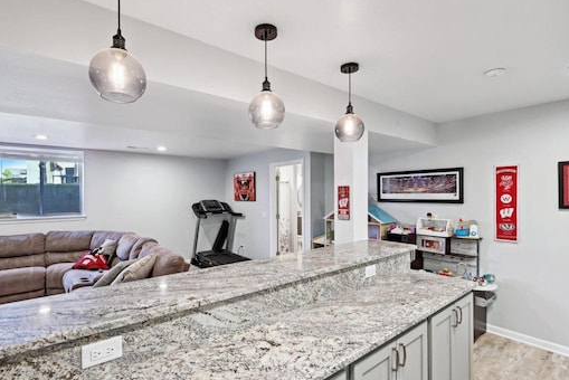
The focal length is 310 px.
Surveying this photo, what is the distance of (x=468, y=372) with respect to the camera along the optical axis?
223 cm

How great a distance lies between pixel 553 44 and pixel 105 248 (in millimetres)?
5214

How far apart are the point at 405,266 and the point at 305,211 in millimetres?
2892

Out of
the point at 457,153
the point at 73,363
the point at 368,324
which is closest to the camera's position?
the point at 73,363

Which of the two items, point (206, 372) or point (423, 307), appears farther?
point (423, 307)

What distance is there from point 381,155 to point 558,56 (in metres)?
2.58

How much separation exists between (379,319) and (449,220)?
105 inches

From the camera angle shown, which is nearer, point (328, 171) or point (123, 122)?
point (123, 122)

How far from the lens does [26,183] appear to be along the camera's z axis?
4.80 m

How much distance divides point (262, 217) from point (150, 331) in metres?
5.16

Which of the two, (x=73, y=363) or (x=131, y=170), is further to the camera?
(x=131, y=170)

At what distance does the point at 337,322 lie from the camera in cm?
155

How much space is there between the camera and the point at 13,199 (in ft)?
15.3

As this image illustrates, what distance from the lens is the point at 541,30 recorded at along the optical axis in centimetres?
181

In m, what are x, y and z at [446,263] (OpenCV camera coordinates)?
(2.04, 0.93, 4.00)

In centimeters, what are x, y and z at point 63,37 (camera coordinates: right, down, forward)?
(-104, -71, 137)

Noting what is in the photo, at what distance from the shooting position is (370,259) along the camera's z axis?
2.15m

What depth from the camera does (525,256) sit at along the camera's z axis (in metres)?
3.41

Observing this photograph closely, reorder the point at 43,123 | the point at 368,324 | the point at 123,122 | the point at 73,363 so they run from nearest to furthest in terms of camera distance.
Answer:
the point at 73,363
the point at 368,324
the point at 123,122
the point at 43,123

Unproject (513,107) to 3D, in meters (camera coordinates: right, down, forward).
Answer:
(2.41, -0.87, 3.38)

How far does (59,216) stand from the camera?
502 cm

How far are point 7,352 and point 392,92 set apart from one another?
295 cm

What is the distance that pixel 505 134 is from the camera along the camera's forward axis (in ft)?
11.5
